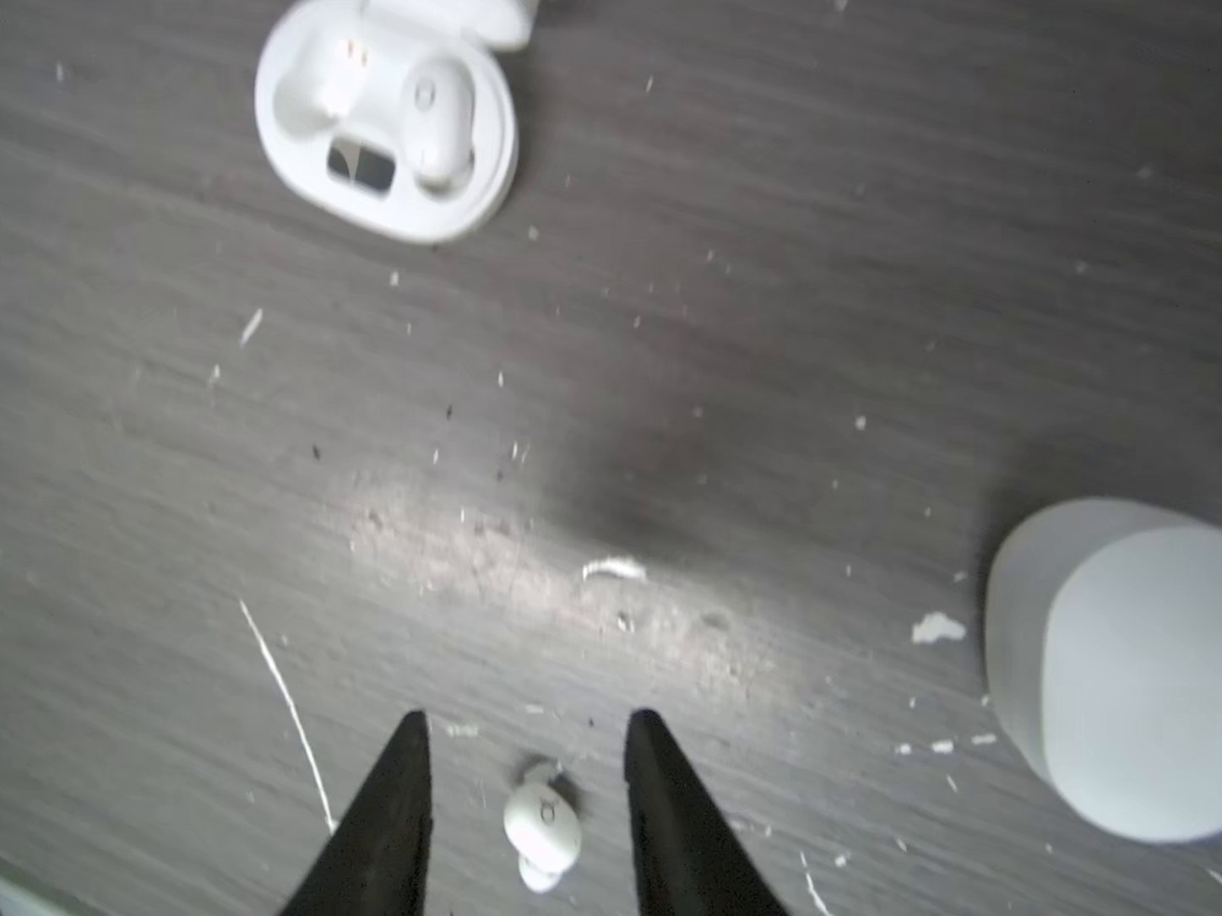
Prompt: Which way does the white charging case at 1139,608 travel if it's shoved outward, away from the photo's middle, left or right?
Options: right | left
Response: right

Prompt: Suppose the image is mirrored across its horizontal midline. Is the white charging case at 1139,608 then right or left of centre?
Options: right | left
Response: right

